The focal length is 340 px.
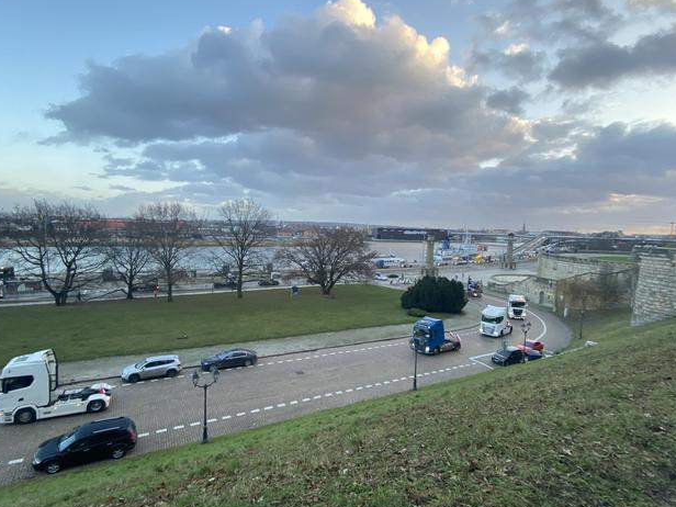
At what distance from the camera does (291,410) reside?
1441 centimetres

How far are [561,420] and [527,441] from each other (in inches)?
53.2

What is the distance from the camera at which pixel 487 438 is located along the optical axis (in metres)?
7.09

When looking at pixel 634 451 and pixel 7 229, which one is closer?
pixel 634 451

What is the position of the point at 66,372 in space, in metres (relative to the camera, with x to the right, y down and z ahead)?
(-14.69, 6.47, 18.23)

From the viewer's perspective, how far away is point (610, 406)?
26.2 ft

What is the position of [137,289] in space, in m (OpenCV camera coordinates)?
(-27.44, 4.98, 46.57)

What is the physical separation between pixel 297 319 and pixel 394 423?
21981 millimetres

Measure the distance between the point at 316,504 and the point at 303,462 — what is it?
5.65 ft

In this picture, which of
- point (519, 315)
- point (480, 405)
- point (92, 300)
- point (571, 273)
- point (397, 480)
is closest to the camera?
point (397, 480)

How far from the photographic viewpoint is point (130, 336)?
953 inches

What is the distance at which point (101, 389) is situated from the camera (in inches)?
580

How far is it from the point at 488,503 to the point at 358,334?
21942 mm

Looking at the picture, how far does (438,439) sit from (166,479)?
20.0ft

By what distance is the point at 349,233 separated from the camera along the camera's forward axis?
167 feet

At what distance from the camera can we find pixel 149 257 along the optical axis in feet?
139

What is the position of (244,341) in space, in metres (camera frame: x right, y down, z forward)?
(-6.54, 6.18, 23.69)

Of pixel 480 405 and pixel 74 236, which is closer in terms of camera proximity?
pixel 480 405

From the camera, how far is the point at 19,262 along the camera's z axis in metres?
42.1

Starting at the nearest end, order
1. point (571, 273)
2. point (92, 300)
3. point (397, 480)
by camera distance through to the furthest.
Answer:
point (397, 480) → point (92, 300) → point (571, 273)

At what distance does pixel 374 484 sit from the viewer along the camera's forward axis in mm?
5861

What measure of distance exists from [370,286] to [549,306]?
24.1m

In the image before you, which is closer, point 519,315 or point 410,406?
point 410,406
